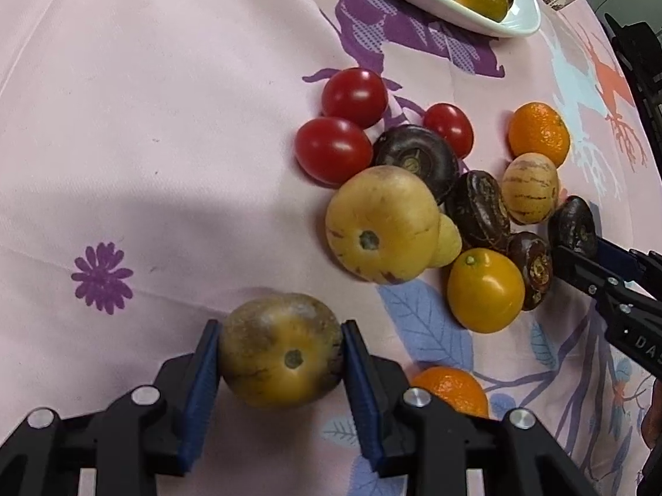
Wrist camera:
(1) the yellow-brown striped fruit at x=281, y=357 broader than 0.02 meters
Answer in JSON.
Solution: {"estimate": true}
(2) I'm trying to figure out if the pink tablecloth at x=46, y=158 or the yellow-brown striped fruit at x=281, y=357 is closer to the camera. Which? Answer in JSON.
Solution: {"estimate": "yellow-brown striped fruit"}
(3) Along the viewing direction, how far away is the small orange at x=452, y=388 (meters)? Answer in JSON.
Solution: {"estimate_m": 0.122}
